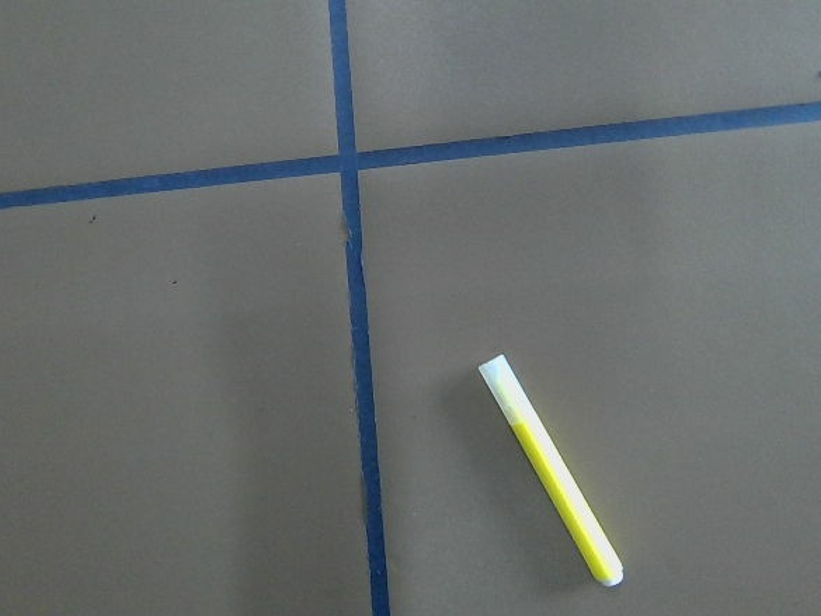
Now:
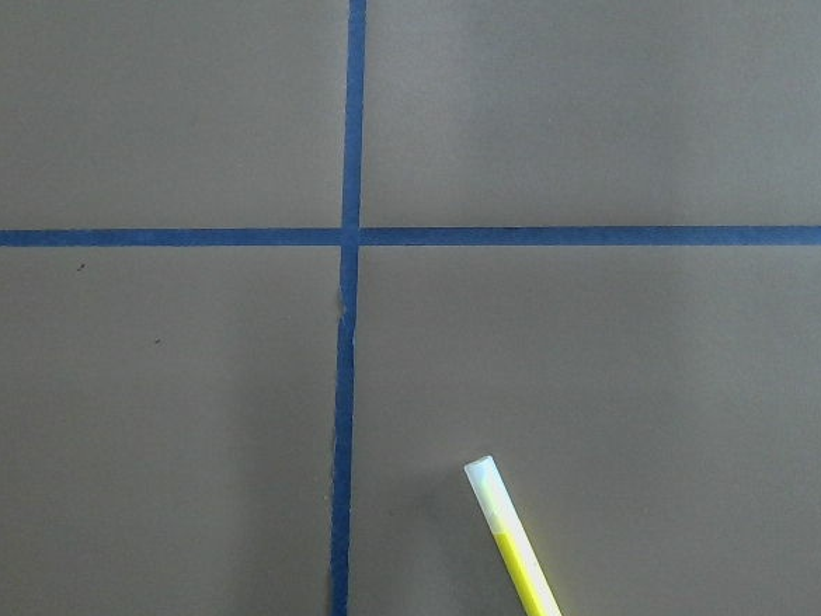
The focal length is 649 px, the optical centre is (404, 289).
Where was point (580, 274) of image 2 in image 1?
[572, 174]
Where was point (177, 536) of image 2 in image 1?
[215, 461]
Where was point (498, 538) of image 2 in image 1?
[517, 428]
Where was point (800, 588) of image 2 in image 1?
[802, 446]
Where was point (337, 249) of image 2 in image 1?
[337, 175]
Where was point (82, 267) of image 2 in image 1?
[93, 219]
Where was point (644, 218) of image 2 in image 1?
[630, 113]
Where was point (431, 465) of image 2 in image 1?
[447, 369]
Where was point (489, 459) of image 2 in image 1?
[501, 357]
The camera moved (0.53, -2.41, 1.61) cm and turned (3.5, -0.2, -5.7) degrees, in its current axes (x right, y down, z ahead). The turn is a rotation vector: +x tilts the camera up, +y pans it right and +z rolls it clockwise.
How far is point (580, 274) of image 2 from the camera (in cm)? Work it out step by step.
Same point in image 1: (572, 174)
Lens distortion: small
Corrected for the turn = (572, 174) rotated by (-3.5, 0.2, 5.7) degrees = (582, 232)
Parallax in y = 232 - 274 = -42 px
Pixels from centre = 232 - 289 = -57 px
Depth = (focal length · move down - pixels from centre · move ahead) / parallax = (649 · (-2.41) - (-57) · 1.61) / (-42) = (-1564.09 - (-91.77)) / (-42) = -1472.32 / (-42) = 35.1 cm
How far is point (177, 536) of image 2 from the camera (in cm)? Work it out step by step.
Same point in image 1: (215, 461)
Lens distortion: small
Corrected for the turn = (215, 461) rotated by (-3.5, 0.2, 5.7) degrees = (196, 484)
Parallax in y = 484 - 536 = -52 px
Pixels from centre = 484 - 289 = 195 px
Depth = (focal length · move down - pixels from centre · move ahead) / parallax = (649 · (-2.41) - 195 · 1.61) / (-52) = (-1564.09 - 313.95) / (-52) = -1878.04 / (-52) = 36.1 cm
